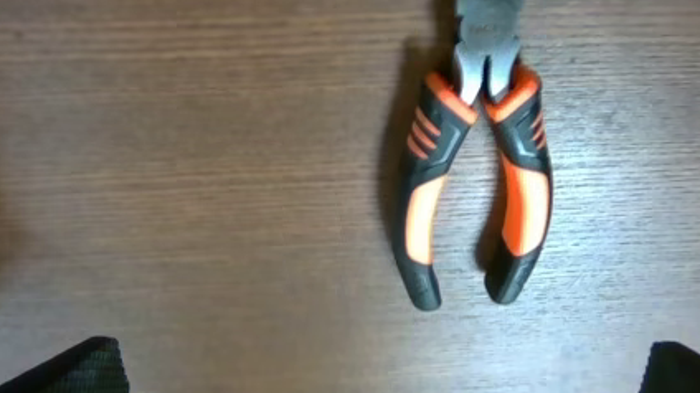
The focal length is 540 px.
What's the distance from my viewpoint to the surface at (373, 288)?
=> Around 215 millimeters.
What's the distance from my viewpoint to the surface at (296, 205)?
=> Around 190 millimeters.
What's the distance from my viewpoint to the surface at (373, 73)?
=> Around 164 millimeters.
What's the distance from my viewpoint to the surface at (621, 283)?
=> Around 222 millimeters.
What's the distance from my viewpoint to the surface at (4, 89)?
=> Around 162 millimeters.
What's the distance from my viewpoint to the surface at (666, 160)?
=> Around 187 millimeters.
